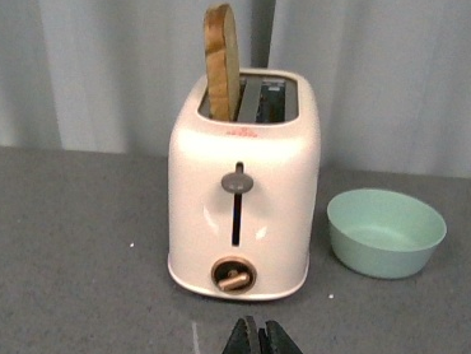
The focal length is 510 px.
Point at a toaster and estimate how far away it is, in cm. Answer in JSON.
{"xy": [243, 175], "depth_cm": 37.7}
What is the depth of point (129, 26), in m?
0.667
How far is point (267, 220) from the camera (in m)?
0.406
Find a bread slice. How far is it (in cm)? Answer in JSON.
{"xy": [218, 19], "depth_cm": 42.4}
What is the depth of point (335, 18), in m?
0.617
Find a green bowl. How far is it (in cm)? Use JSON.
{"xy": [385, 232], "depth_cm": 57.6}
